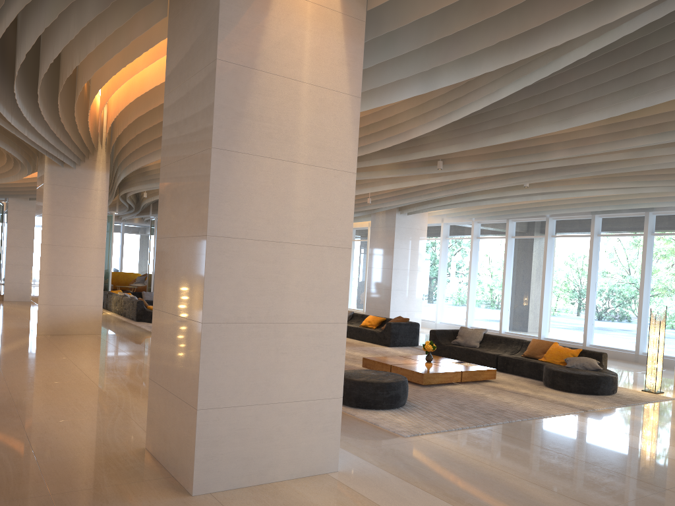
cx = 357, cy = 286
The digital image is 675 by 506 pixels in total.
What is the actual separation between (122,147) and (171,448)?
8.92 m

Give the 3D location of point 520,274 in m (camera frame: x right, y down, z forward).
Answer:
(4.66, -0.35, 16.74)

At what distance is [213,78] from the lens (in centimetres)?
416

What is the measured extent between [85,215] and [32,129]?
3.25 metres

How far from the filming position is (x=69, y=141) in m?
10.8

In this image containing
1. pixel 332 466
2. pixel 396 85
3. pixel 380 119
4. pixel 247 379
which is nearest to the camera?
pixel 247 379

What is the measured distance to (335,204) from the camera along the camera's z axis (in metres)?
4.76

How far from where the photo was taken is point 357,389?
281 inches

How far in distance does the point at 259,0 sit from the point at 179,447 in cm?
339

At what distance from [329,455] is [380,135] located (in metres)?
4.99

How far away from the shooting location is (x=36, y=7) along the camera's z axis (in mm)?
5268

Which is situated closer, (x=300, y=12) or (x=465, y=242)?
(x=300, y=12)

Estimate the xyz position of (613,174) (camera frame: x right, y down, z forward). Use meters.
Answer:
(4.53, -1.99, 10.36)

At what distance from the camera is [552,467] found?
17.6ft

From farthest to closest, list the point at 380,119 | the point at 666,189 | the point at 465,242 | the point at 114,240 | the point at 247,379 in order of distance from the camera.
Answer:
1. the point at 114,240
2. the point at 465,242
3. the point at 666,189
4. the point at 380,119
5. the point at 247,379

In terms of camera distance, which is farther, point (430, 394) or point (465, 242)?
point (465, 242)

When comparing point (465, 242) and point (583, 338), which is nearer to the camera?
point (583, 338)

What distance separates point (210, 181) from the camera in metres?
4.15

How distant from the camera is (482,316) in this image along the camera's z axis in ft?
58.6

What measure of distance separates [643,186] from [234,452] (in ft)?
31.1

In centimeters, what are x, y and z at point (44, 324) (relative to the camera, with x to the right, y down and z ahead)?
(-651, 78, 1215)

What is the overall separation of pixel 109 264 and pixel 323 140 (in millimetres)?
19842

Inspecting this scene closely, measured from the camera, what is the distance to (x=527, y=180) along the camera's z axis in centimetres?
1036
